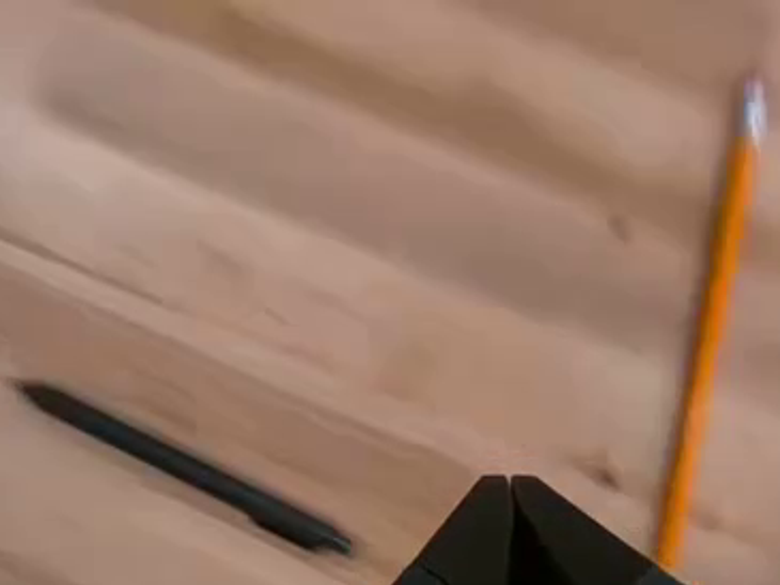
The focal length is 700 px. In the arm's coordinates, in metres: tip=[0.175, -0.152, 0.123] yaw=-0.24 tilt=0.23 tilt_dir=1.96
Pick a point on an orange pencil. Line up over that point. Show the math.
Orange pencil: pixel (708, 321)
Where the gripper would land: (532, 363)
Error right in the picture ≈ 0.062 m
Error up in the picture ≈ 0.016 m
Picture right, in the arm's axes = (cos(yaw), sin(yaw)) = (cos(-0.24), sin(-0.24)) = (0.971, -0.238)
Picture up, in the arm's axes = (-sin(yaw), cos(yaw)) = (0.238, 0.971)
Move = error right · picture right + error up · picture up = 0.062 · (0.971, -0.238) + 0.016 · (0.238, 0.971) = (0.064, 0.001) m
Target = tip + move = (0.175, -0.152) + (0.064, 0.001) = (0.239, -0.151) m
Length of the move = √(0.064² + 0.001²) = 0.064 m
Lined up to begin with (within 0.02 m)? 0.064 ≥ 0.02, so no
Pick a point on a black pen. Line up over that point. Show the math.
Black pen: pixel (180, 470)
Where the gripper would land: (532, 363)
Error right in the picture ≈ -0.138 m
Error up in the picture ≈ -0.045 m
Picture right, in the arm's axes = (cos(yaw), sin(yaw)) = (cos(-0.24), sin(-0.24)) = (0.971, -0.238)
Picture up, in the arm's axes = (-sin(yaw), cos(yaw)) = (0.238, 0.971)
Move = error right · picture right + error up · picture up = -0.138 · (0.971, -0.238) + (-0.045) · (0.238, 0.971) = (-0.145, -0.011) m
Target = tip + move = (0.175, -0.152) + (-0.145, -0.011) = (0.030, -0.163) m
Length of the move = √((-0.145)² + (-0.011)²) = 0.145 m
Lined up to begin with (within 0.02 m)? 0.145 ≥ 0.02, so no
